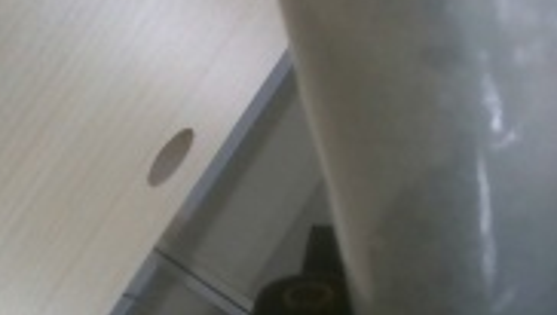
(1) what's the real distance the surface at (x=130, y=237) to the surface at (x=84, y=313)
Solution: I get 7.3 cm.
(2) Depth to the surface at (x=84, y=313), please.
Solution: Around 55.9 cm.
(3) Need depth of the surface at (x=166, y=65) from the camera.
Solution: Approximately 41.8 cm.
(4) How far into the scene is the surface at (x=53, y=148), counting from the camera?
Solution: Estimated at 36.1 cm.
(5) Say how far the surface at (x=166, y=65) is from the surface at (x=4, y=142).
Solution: roughly 12.1 cm
